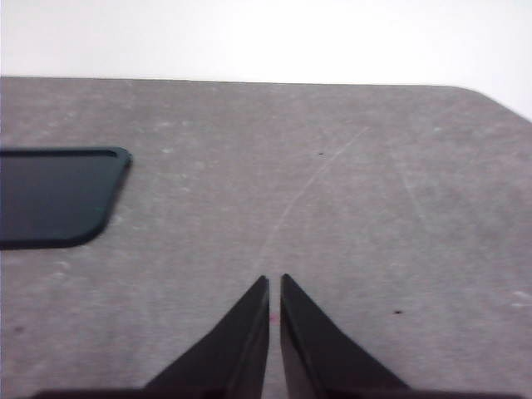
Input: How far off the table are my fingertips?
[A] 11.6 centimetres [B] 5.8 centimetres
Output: A
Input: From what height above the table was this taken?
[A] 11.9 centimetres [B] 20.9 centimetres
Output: B
